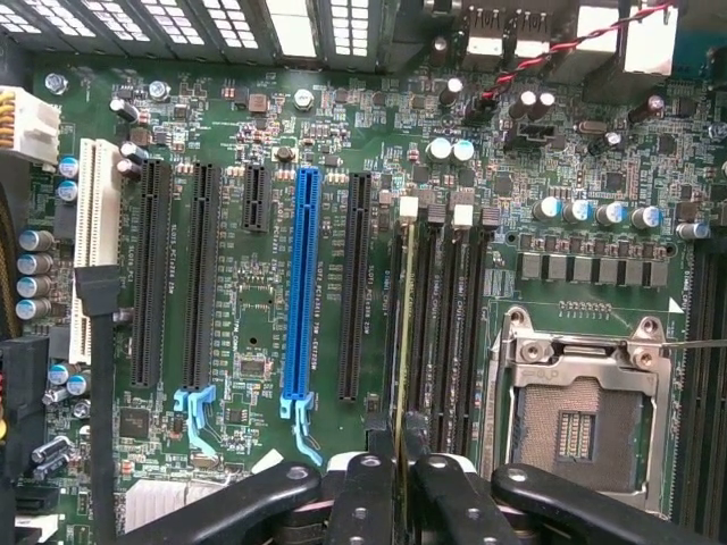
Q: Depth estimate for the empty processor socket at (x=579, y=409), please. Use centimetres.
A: 18.3
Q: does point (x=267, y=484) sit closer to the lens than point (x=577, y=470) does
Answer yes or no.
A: yes
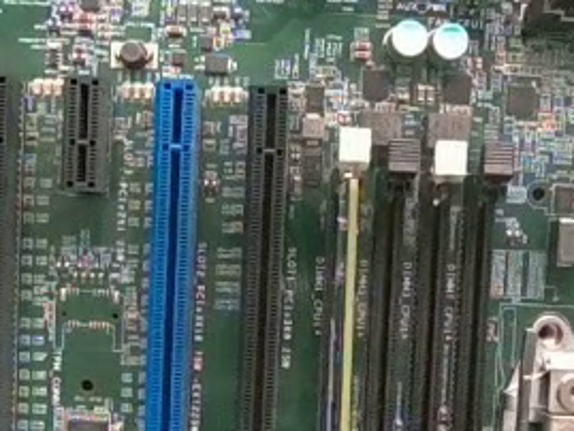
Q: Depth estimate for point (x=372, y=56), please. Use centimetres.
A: 19.7
